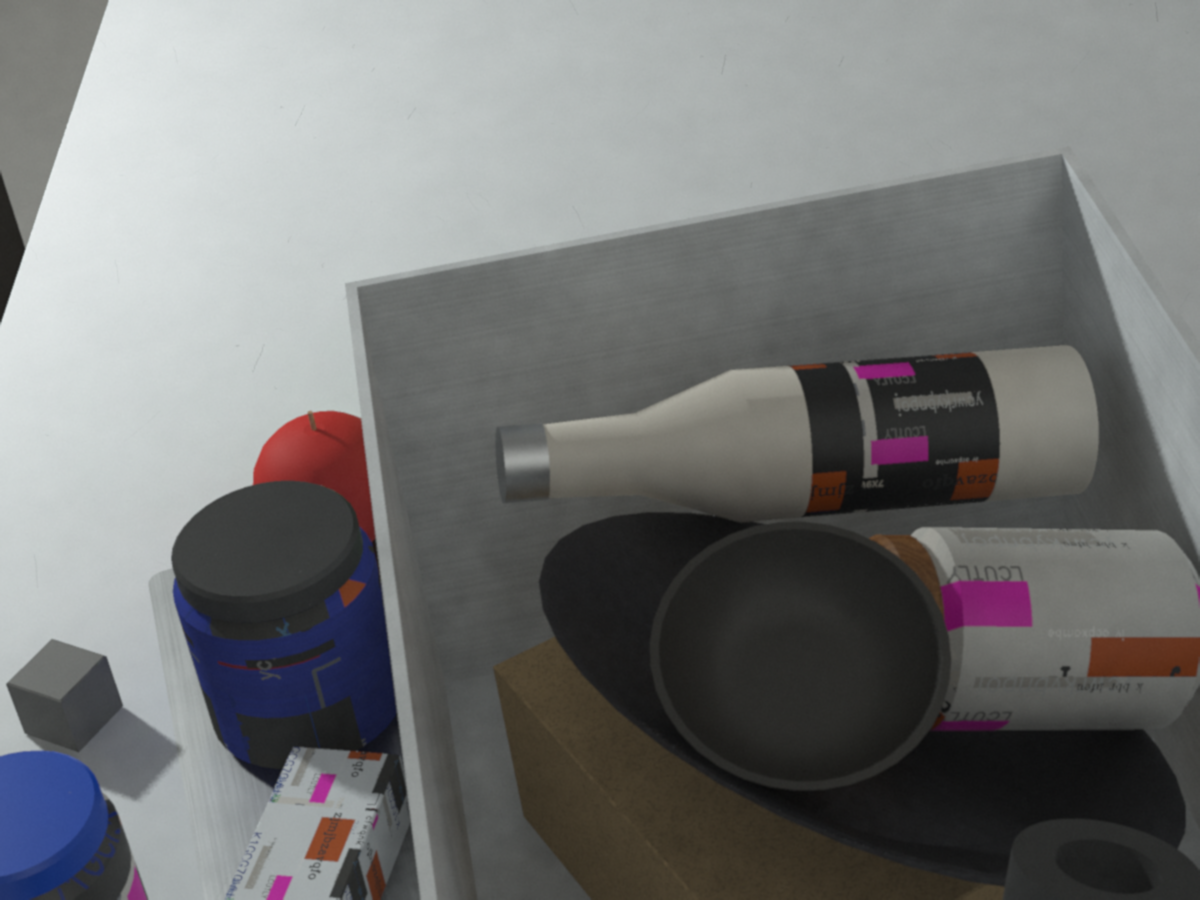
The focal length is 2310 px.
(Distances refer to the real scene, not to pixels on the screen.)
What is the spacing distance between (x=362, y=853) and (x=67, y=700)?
18.3 cm

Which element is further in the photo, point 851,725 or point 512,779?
point 512,779

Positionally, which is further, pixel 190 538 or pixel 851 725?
pixel 190 538

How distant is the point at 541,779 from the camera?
0.933 meters

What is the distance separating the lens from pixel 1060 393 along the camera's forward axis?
0.899 m

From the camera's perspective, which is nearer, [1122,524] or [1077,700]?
[1077,700]

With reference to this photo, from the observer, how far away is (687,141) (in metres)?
1.428

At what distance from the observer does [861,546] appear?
79.9cm

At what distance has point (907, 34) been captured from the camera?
1.503m

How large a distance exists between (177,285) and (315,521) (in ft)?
1.341

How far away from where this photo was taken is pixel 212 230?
1.413 m

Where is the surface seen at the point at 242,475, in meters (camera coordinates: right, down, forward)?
(-0.187, 0.013, 1.208)

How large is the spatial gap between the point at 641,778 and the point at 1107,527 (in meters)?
0.247

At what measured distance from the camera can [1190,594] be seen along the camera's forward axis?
82.1 centimetres

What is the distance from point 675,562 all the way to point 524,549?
0.150 m

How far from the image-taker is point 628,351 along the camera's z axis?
964 mm

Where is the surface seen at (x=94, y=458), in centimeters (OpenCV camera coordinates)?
(-27.0, 0.5, 123.7)

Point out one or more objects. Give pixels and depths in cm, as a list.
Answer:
- bottle (830, 438): 88.3 cm
